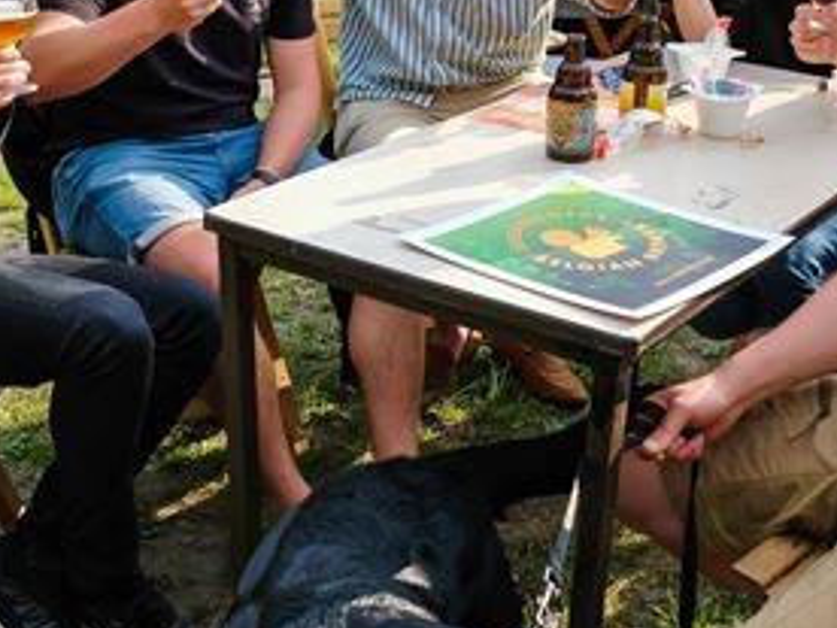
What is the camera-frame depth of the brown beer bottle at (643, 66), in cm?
287.9
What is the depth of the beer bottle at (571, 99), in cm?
259.4
